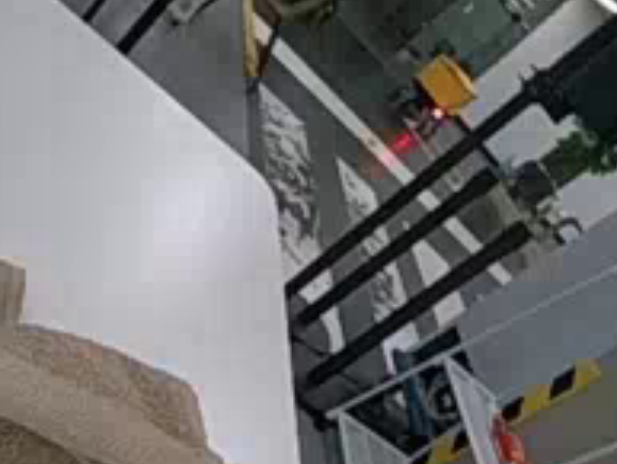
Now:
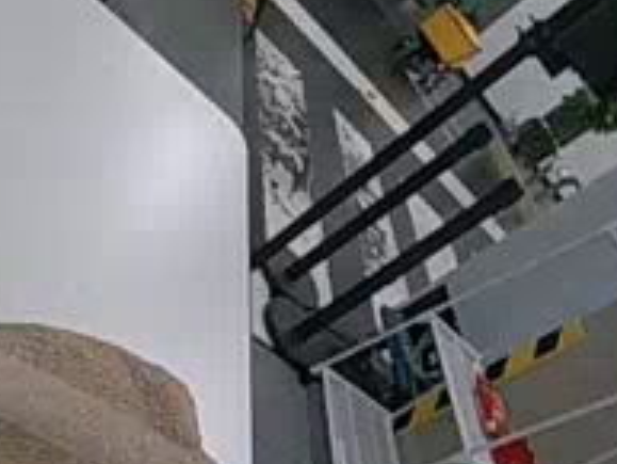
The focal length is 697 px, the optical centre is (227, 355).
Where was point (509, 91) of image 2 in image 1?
[511, 138]
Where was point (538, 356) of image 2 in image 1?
[553, 396]
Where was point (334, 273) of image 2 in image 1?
[344, 319]
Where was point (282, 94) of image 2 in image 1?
[287, 144]
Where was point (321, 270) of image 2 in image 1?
[331, 316]
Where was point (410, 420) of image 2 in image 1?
[428, 463]
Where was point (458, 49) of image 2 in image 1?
[454, 97]
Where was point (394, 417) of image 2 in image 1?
[411, 461]
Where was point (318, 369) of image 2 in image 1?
[333, 414]
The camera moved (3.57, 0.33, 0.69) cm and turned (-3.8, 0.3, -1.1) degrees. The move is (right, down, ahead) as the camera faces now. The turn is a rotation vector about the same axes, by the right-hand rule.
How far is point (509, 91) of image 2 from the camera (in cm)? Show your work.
In image 1: (511, 138)
Lens distortion: small
Without the rotation = (511, 138) rotated by (3.8, -0.3, 1.1) degrees = (518, 92)
Disparity in x = 518 - 509 = 9 px, too small to triangulate
Depth: about 846.0 cm
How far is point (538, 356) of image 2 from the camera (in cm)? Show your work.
In image 1: (553, 396)
Lens distortion: small
Without the rotation = (553, 396) rotated by (3.8, -0.3, 1.1) degrees = (548, 356)
Disparity in x = 548 - 538 = 10 px
Pixels from centre = 548 - 227 = 321 px
Depth = (focal length * move right - pixels from centre * move ahead) / disparity = (697 * 3.57 - 321 * 0.69) / 10 = (2488.29 - 221.49) / 10 = 2266.8 / 10 = 226.7 cm
